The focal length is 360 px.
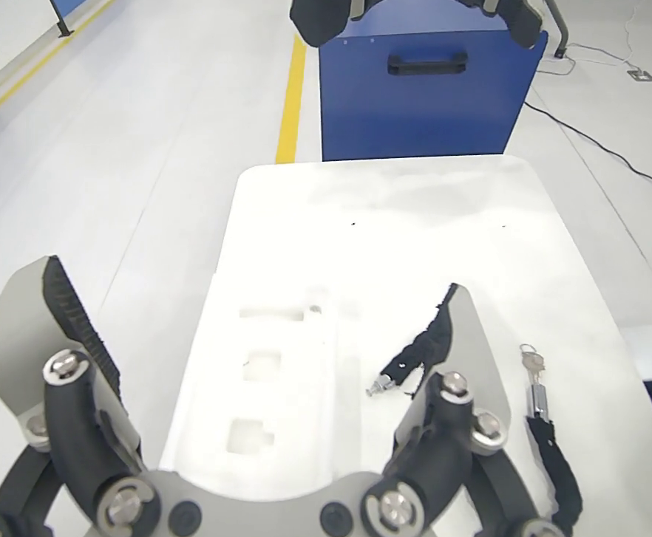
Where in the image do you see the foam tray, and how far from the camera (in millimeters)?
(214, 393), 446 millimeters

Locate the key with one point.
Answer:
[530,357]

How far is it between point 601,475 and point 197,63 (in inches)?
117.97

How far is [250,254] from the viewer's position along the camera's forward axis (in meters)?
0.630

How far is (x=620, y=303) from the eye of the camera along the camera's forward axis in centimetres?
131.1

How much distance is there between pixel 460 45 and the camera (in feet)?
2.227

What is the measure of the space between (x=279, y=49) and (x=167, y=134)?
3.798ft

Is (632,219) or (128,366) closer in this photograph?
(128,366)

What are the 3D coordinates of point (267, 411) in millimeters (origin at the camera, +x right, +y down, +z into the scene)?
(-71, 179, 434)

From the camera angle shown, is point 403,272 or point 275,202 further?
point 275,202

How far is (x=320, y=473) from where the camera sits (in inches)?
15.16

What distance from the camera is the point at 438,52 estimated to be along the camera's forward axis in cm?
68.7

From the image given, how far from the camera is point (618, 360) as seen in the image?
511 mm

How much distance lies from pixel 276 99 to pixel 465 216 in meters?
1.811

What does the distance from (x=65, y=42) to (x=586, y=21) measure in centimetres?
444.8

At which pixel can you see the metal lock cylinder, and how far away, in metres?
(536, 402), 0.472 metres

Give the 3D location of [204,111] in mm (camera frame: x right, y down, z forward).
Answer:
(-739, -967, 2079)

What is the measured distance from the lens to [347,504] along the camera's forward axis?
0.061 metres

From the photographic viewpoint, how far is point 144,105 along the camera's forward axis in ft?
7.162

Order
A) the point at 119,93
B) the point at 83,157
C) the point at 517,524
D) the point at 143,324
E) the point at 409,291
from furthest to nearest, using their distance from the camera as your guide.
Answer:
the point at 119,93 → the point at 83,157 → the point at 143,324 → the point at 409,291 → the point at 517,524
